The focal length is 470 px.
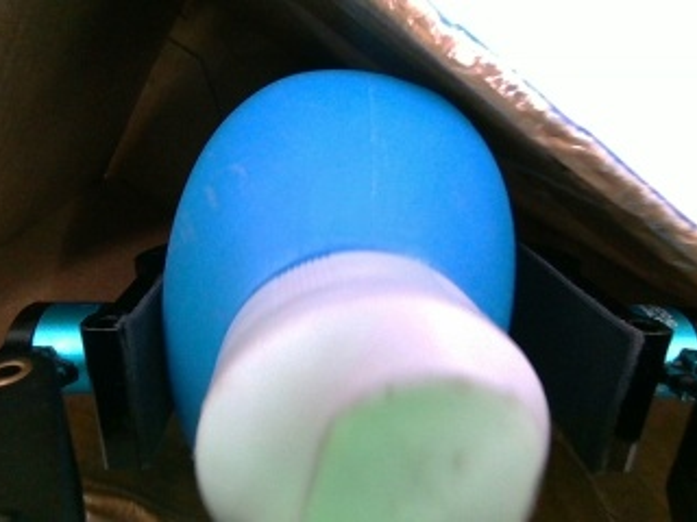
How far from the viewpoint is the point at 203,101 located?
7.92 inches

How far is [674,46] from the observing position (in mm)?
228

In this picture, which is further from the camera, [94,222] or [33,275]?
[94,222]

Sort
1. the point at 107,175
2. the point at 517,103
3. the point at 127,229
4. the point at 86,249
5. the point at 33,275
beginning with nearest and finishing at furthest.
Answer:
the point at 517,103
the point at 33,275
the point at 86,249
the point at 127,229
the point at 107,175

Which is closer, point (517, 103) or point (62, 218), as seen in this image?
point (517, 103)

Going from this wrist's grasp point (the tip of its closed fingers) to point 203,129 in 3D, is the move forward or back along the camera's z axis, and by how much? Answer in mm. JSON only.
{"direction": "forward", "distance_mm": 91}

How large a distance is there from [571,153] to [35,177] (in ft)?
0.411

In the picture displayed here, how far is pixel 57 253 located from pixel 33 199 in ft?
0.055

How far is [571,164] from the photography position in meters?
0.067

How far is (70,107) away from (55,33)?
3.2 centimetres

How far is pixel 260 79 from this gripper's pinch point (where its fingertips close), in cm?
12.8

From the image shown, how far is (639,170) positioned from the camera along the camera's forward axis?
24.8 centimetres

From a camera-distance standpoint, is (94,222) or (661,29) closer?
(94,222)

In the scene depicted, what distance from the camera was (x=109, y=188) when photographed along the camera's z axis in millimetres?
194

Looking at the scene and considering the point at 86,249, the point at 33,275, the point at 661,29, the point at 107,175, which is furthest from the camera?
the point at 661,29

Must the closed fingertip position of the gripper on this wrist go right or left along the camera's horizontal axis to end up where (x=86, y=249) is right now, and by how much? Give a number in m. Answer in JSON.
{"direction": "left", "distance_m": 0.083}

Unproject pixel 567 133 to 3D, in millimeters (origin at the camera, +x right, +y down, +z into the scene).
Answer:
(28, -17, 64)

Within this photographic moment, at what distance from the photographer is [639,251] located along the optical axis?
89mm

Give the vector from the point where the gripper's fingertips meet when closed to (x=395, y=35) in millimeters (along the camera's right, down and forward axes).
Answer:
(6, -38, -50)

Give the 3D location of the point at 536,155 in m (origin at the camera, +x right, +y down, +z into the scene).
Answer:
(0.028, -0.016, 0.073)

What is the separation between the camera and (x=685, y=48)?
229mm

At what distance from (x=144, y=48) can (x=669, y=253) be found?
17.0 cm

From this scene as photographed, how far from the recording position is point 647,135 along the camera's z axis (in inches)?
9.51

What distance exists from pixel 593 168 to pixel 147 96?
18.7 cm

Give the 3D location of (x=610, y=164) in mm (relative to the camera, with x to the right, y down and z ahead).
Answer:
(35, -13, 66)

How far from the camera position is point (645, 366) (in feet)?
0.248

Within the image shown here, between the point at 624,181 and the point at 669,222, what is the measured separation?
0.033 ft
